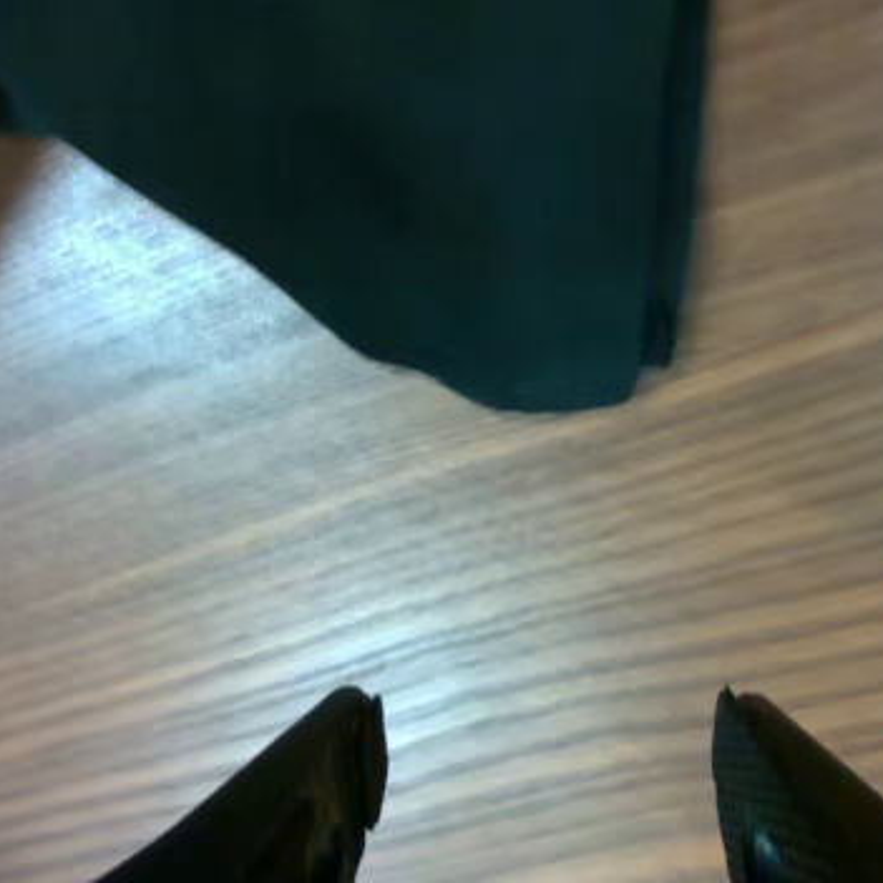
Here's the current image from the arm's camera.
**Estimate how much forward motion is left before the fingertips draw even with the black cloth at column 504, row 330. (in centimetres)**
7.0 cm in the pointing direction.

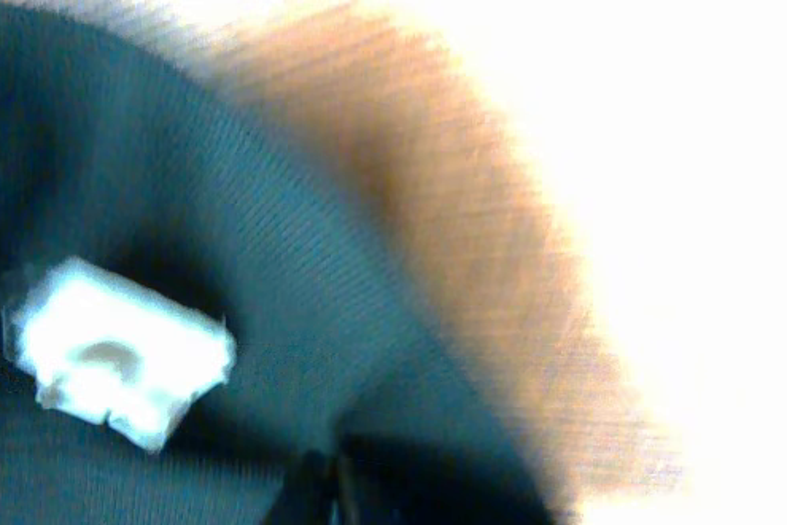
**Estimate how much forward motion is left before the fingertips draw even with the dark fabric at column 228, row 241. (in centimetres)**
3.1 cm in the pointing direction.

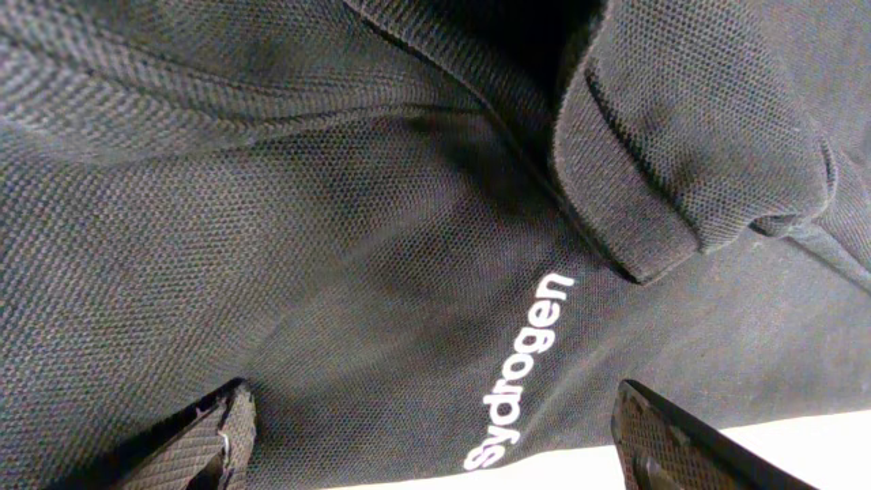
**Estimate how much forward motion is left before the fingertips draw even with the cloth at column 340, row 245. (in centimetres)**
1.0 cm in the pointing direction.

